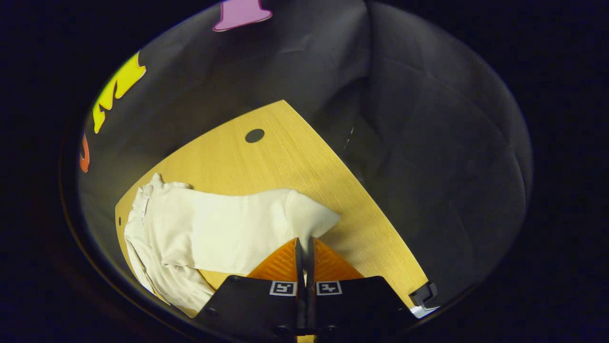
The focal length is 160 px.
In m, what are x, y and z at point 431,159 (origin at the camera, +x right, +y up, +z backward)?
(0.410, 0.061, -0.368)

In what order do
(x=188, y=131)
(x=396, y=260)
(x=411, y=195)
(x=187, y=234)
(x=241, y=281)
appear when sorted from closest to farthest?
(x=241, y=281) < (x=396, y=260) < (x=187, y=234) < (x=188, y=131) < (x=411, y=195)

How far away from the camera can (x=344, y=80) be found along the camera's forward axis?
0.460m

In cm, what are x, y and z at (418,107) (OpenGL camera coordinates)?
(34.4, 23.6, -32.0)

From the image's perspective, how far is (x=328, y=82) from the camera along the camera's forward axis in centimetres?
46.0

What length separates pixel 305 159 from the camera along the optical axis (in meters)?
0.329

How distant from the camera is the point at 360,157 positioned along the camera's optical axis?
0.785 m

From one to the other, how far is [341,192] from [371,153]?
19.60 inches

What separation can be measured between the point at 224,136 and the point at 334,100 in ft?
1.467

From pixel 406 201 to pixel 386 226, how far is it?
444 mm

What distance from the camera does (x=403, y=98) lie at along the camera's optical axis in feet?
1.162

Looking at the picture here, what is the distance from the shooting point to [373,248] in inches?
8.32

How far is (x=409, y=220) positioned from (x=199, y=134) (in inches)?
38.38

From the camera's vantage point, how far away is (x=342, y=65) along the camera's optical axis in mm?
398

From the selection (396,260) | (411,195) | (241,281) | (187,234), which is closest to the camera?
(241,281)

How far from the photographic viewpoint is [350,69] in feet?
1.352

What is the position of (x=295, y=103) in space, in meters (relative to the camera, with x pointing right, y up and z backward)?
(-0.039, 0.310, -0.515)

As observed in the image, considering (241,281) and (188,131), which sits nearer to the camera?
(241,281)

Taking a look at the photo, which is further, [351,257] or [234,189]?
[234,189]

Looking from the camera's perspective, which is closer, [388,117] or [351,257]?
[351,257]

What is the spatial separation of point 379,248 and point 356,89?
627mm

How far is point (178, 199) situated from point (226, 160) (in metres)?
0.173

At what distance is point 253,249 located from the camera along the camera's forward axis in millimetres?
224
